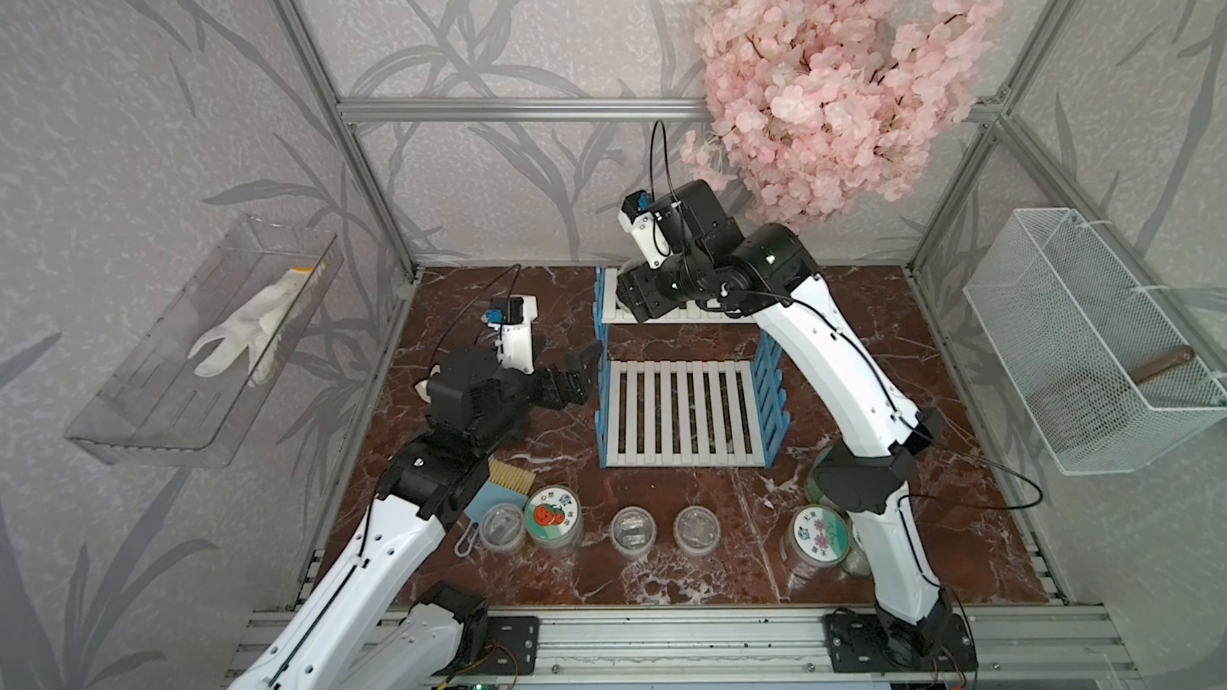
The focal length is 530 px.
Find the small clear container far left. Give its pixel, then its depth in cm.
(502, 527), 80.0 cm
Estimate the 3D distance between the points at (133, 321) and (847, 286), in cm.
119.2
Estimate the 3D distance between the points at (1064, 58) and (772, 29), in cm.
49.8
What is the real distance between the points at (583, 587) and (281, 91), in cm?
90.3
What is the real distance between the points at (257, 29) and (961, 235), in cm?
131.3
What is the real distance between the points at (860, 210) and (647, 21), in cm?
61.0
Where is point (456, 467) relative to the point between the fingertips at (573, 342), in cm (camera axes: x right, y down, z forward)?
-8.9, 11.0, -20.1
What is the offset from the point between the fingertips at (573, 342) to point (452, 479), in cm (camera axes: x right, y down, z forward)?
-8.9, 11.8, -21.1
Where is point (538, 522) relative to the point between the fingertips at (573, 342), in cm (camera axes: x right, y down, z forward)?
-5.8, 26.4, 5.7
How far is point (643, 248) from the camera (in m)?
0.65
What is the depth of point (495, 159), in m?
1.06
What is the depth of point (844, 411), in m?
0.52
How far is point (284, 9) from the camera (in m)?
0.81
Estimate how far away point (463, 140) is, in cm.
102.8
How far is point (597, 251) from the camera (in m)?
1.24
